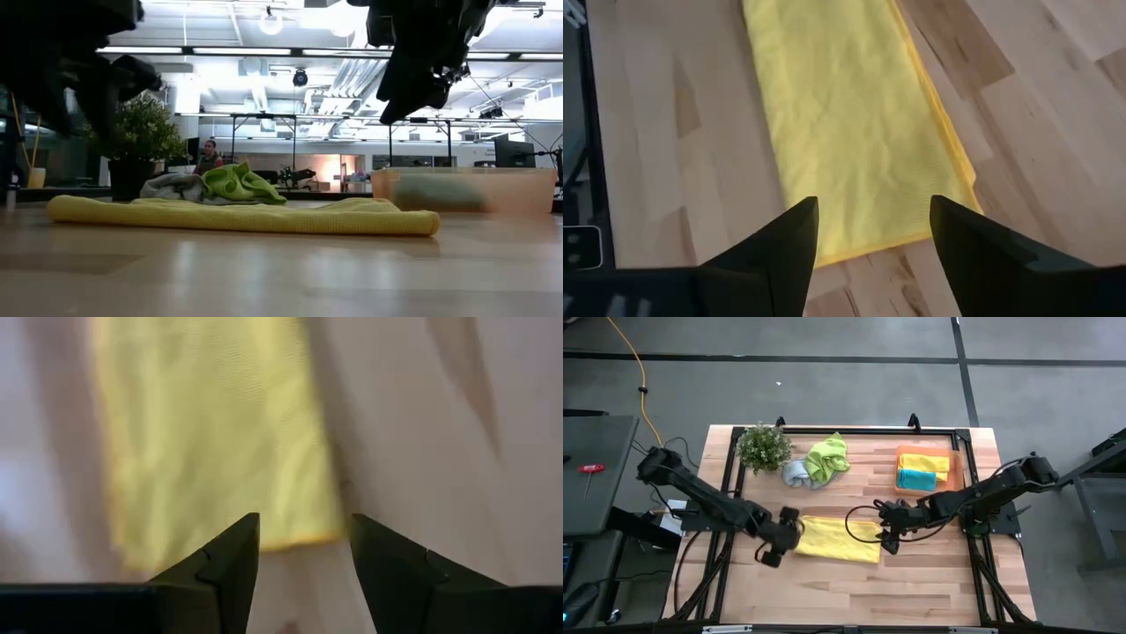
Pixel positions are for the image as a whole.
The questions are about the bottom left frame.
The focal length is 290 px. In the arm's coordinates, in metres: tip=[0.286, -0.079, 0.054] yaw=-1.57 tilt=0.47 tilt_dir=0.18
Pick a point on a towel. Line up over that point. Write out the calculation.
Towel: at (211, 431)
Going straight down, the gripper lands at: (310, 521)
Gap right in the picture: about -0.064 m
Gap up in the picture: about 0.058 m
Picture right, in the arm's axes = (cos(yaw), sin(yaw)) = (cos(-1.57), sin(-1.57)) = (0.001, -1.000)
Picture up, in the arm's axes = (-sin(yaw), cos(yaw)) = (1.000, 0.001)
Move = gap right * picture right + gap up * picture up = -0.064 * (0.001, -1.000) + 0.058 * (1.000, 0.001) = (0.058, 0.064) m
Goal = tip + move = (0.286, -0.079) + (0.058, 0.064) = (0.344, -0.015) m
Length of the move = sqrt(0.058^2 + 0.064^2) = 0.086 m
Lined up before the move (within 0.02 m)? 0.086 >= 0.02, so no
